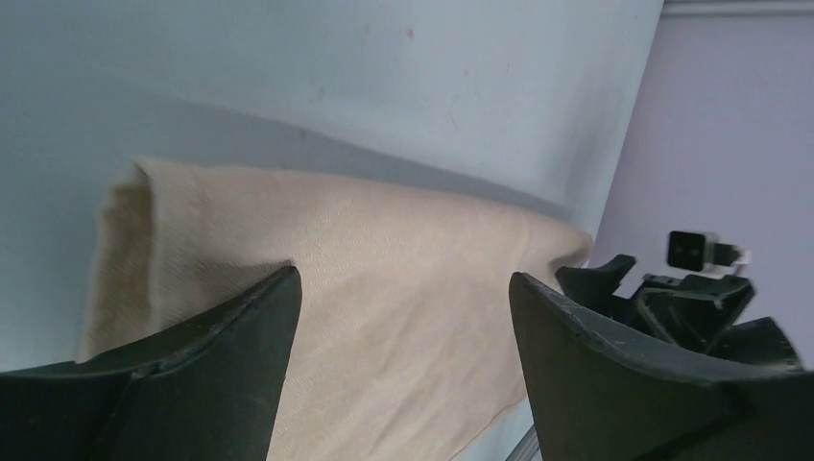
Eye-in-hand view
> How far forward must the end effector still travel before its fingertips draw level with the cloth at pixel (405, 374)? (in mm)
15 mm
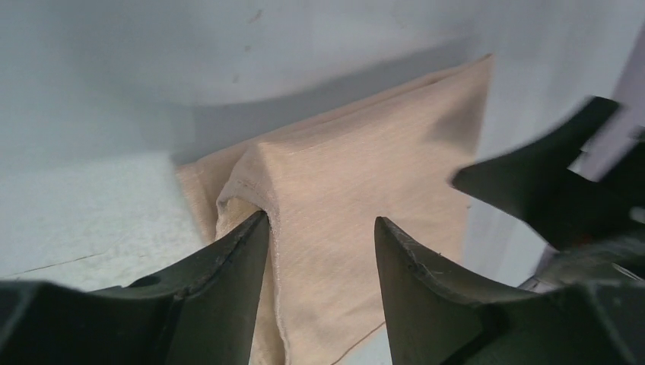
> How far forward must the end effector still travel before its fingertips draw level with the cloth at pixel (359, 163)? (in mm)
75 mm
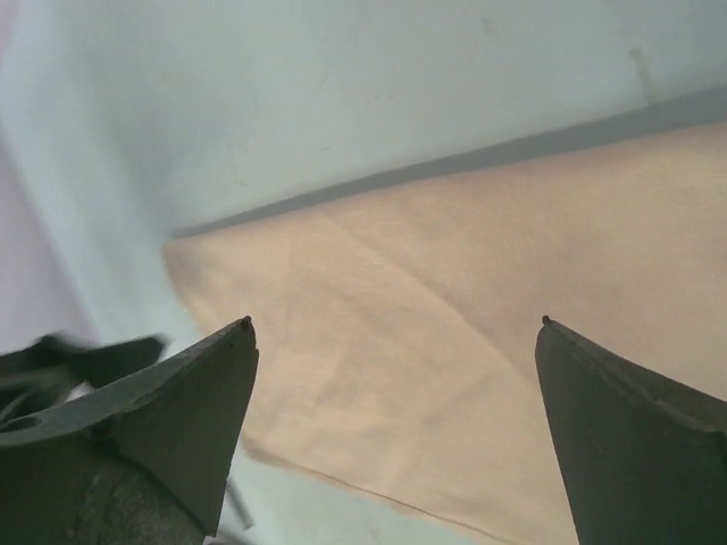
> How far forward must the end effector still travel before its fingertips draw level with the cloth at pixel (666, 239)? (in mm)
49 mm
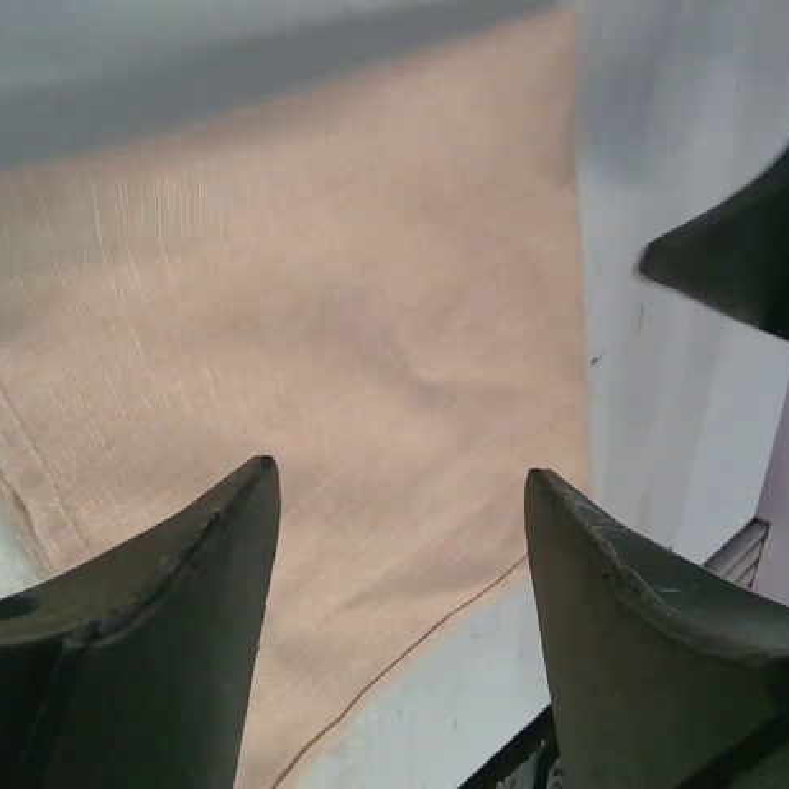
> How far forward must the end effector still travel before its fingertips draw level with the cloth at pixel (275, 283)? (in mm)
83 mm
